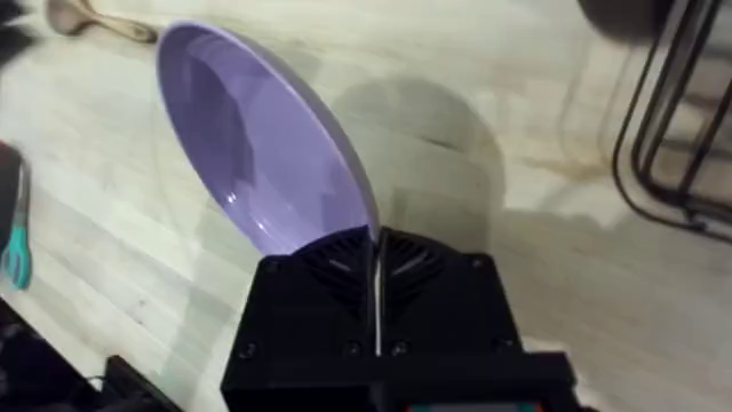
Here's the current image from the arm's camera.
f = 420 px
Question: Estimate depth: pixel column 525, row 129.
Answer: Approx. 30.6 centimeters

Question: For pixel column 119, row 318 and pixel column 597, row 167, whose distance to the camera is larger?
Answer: Pixel column 119, row 318

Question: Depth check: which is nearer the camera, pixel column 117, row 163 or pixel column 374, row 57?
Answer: Pixel column 374, row 57

